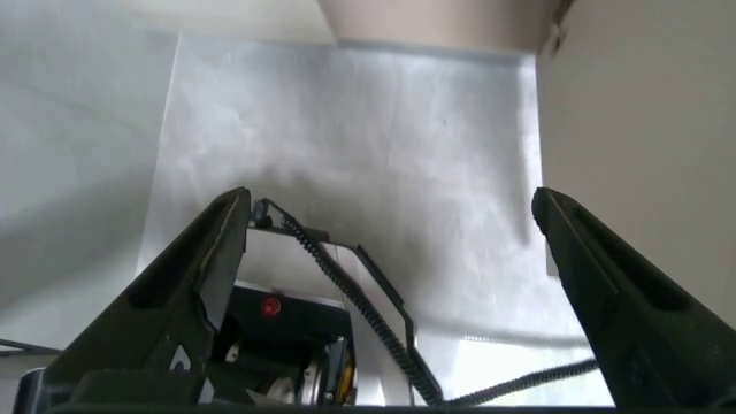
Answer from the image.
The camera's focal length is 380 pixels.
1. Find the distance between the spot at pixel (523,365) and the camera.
The spot at pixel (523,365) sits about 82.6 centimetres away.
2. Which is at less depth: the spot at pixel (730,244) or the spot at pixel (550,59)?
The spot at pixel (730,244), by the look of it.
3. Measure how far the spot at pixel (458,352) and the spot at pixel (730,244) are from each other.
I get 64.2 centimetres.
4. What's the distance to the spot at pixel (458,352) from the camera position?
84.0 centimetres or so.
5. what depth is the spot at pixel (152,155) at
Looks like 91.9 centimetres.
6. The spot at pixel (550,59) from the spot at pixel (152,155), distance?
I'd say 89.3 centimetres.
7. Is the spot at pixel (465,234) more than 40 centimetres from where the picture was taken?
yep
